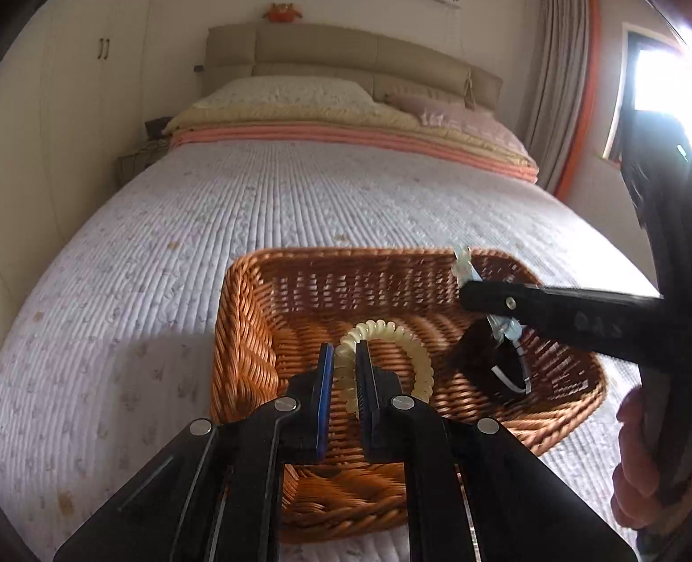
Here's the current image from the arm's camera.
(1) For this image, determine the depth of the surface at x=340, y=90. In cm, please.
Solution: Around 90.3 cm
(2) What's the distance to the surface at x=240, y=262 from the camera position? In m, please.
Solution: Around 0.184 m
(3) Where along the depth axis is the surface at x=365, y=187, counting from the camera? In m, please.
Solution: Around 0.533 m
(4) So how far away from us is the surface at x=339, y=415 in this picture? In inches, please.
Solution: Around 6.3 in
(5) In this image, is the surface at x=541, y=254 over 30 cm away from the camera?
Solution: Yes
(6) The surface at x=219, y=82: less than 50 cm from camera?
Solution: No
